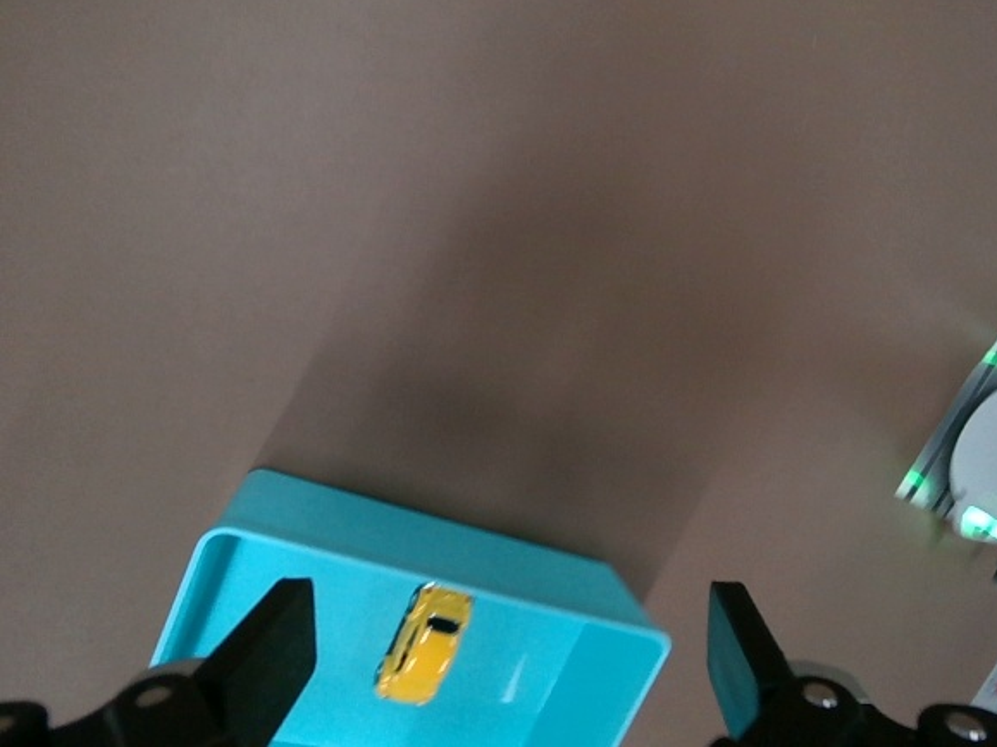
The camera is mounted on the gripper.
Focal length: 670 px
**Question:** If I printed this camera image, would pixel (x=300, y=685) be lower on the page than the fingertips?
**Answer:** yes

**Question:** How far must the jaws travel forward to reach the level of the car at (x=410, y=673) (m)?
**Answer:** 0.320 meters

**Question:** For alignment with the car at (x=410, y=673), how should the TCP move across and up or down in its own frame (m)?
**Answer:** left: 0.101 meters, then down: 0.219 meters

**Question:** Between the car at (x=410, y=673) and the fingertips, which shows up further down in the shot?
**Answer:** the car at (x=410, y=673)

